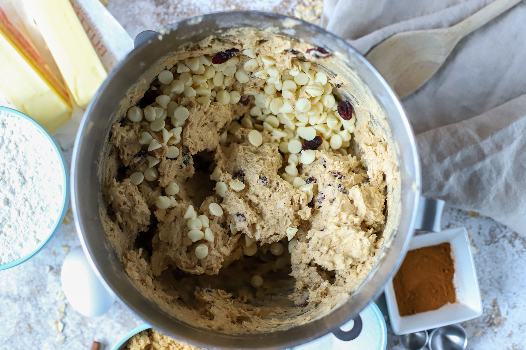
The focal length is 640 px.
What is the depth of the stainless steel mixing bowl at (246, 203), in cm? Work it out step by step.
Edge pixels: (71, 179), (420, 179)
Physical span ~ 21.4 cm
Span in the image = 420 - 71 = 349 px
Distance from the camera = focal length * physical span / span in the image = 640 * 21.4 / 349 = 39.2 cm
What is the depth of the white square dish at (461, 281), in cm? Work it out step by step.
Edge pixels: (419, 235), (439, 327)
Physical span ~ 7.7 cm
Span in the image = sqrt((439 - 419)**2 + (327 - 235)**2) = 94 px
Distance from the camera = focal length * physical span / span in the image = 640 * 7.7 / 94 = 52.4 cm
